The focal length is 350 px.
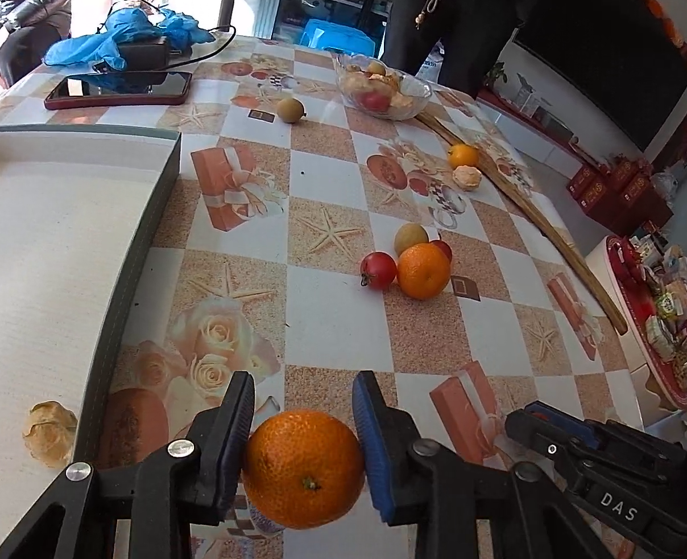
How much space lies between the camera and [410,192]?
12.34 inches

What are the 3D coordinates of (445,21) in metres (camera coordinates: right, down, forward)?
(0.349, -0.808, 0.852)

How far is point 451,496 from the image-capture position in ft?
0.20

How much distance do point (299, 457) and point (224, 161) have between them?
0.766 feet

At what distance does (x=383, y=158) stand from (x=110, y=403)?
0.31 meters

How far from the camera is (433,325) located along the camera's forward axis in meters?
0.23

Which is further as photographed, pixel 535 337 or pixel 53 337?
pixel 535 337

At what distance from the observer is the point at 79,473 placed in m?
0.06

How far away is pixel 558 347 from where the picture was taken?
266 mm

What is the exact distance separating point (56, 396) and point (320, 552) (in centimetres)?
14.4

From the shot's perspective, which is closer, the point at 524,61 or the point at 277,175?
the point at 277,175

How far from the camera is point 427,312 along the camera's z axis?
232 mm

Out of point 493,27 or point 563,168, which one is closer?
point 493,27

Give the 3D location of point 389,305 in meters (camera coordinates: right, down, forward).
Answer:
(0.030, 0.016, 0.224)

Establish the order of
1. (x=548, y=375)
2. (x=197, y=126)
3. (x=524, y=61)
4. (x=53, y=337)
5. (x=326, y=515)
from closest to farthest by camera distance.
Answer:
(x=326, y=515), (x=53, y=337), (x=548, y=375), (x=197, y=126), (x=524, y=61)

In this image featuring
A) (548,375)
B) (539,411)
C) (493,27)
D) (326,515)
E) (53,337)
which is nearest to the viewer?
(326,515)

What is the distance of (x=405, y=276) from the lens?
0.22 m

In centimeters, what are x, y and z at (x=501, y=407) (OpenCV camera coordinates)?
(10.8, 8.4, 20.7)

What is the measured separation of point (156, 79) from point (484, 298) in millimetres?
393

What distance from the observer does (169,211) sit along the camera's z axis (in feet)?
0.68

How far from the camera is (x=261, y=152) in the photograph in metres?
0.28

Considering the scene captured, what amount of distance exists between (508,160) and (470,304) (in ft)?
1.07

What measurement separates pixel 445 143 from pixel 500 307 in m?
0.25
